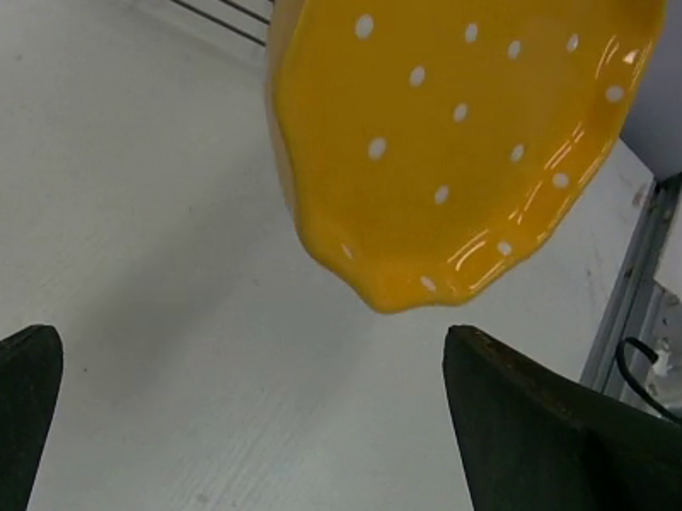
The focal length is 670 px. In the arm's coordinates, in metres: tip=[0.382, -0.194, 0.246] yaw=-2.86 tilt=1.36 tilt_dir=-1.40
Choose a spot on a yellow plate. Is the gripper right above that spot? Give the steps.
Yellow plate: at (462, 38)
Going straight down, the gripper lands at: (63, 481)
Error right in the image ≈ 0.076 m
Error up in the image ≈ 0.118 m
Image right, in the arm's axes = (cos(yaw), sin(yaw)) = (cos(-2.86), sin(-2.86)) = (-0.961, -0.278)
Image up, in the arm's axes = (-sin(yaw), cos(yaw)) = (0.278, -0.961)
Move = error right × image right + error up × image up = 0.076 × (-0.961, -0.278) + 0.118 × (0.278, -0.961) = (-0.040, -0.135) m
Target = tip + move = (0.382, -0.194) + (-0.040, -0.135) = (0.342, -0.329) m
Distance to move = √((-0.040)² + (-0.135)²) = 0.141 m
Lined up (within 0.02 m)? 0.141 ≥ 0.02, so no
